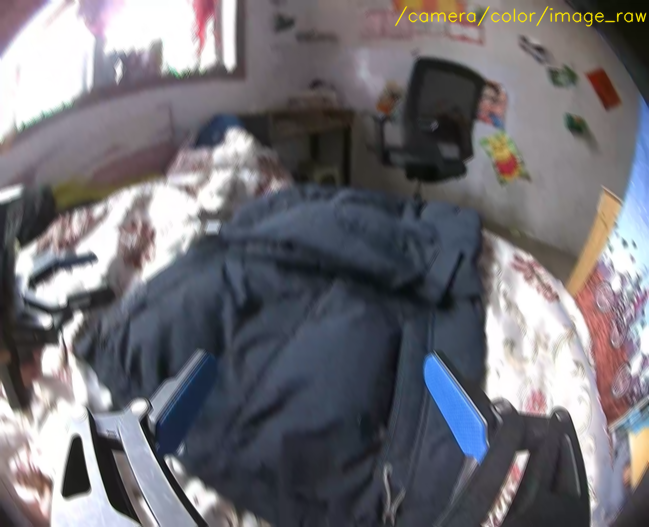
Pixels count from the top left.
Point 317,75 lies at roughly 150.7 centimeters from the camera.
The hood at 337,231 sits 32.9 centimeters from the camera.
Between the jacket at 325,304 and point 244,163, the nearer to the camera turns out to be the jacket at 325,304.
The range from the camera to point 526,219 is 142.0 centimeters.
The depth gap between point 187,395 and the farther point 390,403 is 14.2 centimeters.
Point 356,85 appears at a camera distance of 146.2 centimeters.
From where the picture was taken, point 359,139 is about 175.0 centimeters away.
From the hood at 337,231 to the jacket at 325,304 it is 9.9 centimeters.
